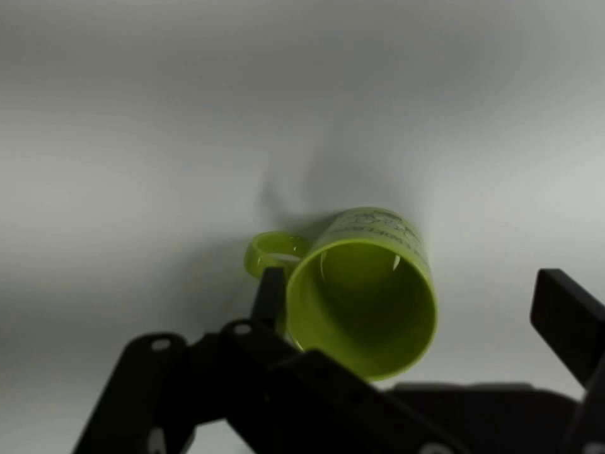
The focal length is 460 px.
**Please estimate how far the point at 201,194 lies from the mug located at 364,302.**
about 0.148 metres

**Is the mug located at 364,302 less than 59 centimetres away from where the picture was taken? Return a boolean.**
true

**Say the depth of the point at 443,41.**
about 0.299 metres

